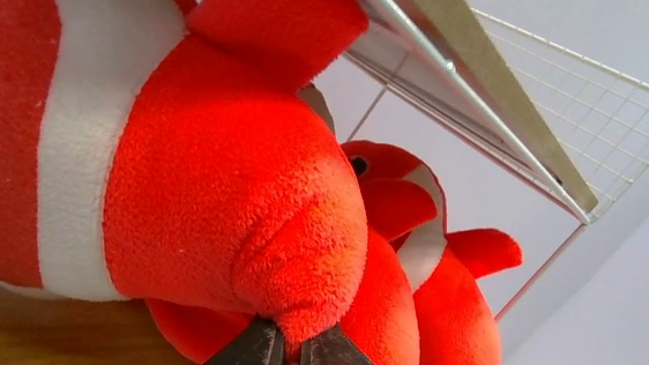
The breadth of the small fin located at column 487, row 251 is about three centimetres.
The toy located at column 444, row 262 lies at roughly twenty-seven centimetres from the camera.
